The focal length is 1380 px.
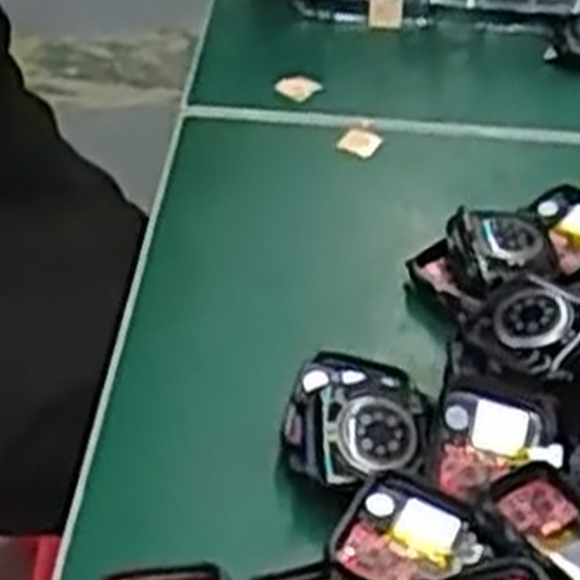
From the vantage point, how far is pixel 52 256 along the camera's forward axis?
0.67 m

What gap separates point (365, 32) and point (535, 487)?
0.31m

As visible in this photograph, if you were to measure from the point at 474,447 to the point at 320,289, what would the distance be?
0.304 feet

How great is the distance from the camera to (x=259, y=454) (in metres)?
0.42

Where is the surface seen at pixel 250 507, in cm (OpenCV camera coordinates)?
(-1.1, 6.3, 41.1)

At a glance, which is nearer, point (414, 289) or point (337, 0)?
point (414, 289)

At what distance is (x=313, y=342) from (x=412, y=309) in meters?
0.05

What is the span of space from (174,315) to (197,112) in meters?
0.14

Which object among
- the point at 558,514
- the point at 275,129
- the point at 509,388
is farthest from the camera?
the point at 275,129

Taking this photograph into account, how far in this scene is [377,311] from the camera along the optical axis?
48.3 cm

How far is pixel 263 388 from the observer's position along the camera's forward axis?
0.44 metres

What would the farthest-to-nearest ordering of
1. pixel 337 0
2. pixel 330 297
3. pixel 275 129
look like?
pixel 337 0
pixel 275 129
pixel 330 297

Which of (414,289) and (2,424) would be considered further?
(2,424)

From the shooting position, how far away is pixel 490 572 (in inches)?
14.46

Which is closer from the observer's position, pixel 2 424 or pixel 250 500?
pixel 250 500

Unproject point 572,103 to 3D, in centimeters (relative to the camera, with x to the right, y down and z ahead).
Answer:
(12.7, -8.3, 61.3)

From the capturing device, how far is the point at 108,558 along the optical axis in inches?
15.50

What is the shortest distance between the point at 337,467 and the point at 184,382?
0.208ft

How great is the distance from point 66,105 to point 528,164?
1.41 meters

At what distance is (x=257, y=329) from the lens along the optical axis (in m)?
0.46

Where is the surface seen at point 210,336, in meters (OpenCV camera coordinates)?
(-0.026, 0.015, 0.467)

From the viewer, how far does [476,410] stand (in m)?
0.43

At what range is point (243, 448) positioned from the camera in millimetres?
423
